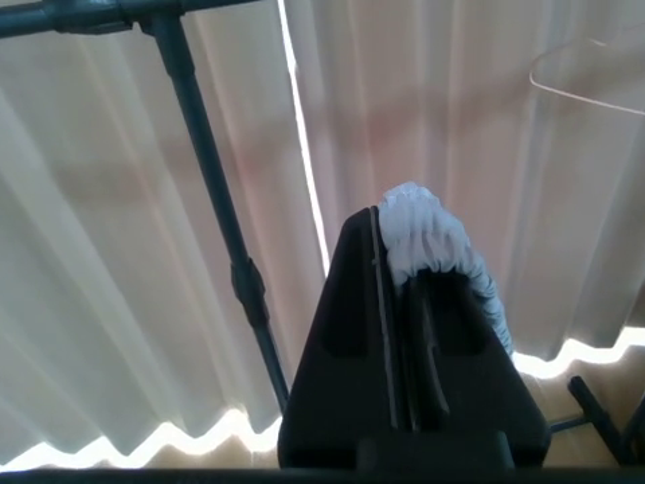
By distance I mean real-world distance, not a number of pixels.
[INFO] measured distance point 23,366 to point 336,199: 84.4 centimeters
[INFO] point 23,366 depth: 105.5 centimeters
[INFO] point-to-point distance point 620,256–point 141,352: 120.4 centimeters
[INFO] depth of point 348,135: 76.6 centimeters
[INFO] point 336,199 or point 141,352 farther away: Point 141,352
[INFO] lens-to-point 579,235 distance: 97.0 centimeters
